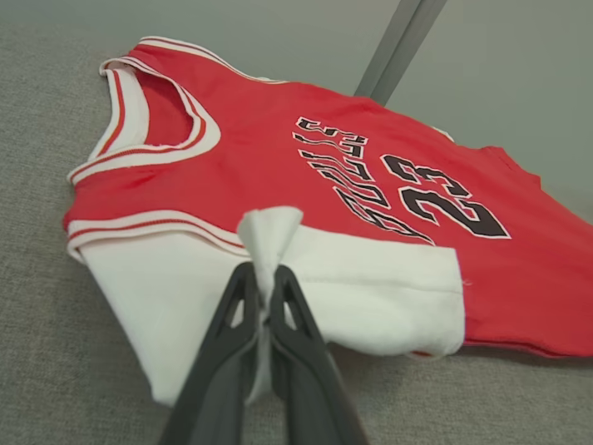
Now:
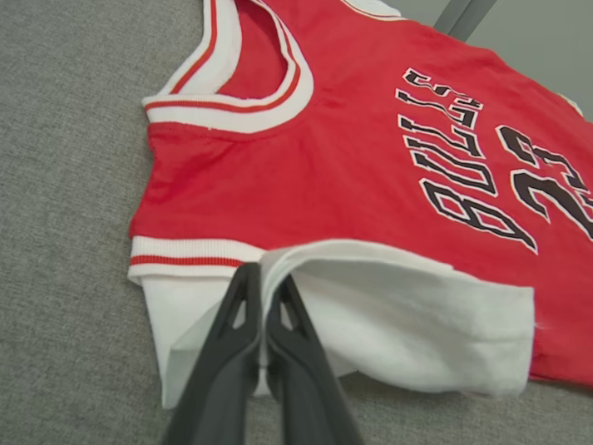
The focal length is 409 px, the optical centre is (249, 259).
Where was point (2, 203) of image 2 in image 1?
out of view
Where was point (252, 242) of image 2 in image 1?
out of view
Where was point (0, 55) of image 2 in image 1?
out of view
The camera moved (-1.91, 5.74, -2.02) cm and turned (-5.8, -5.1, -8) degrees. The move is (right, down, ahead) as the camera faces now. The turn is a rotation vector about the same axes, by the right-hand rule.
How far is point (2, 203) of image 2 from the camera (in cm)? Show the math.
In image 1: out of view, so can't triangulate
Estimated depth ≈ 13.6 cm
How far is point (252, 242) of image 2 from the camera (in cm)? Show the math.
In image 1: out of view, so can't triangulate
Estimated depth ≈ 15.3 cm
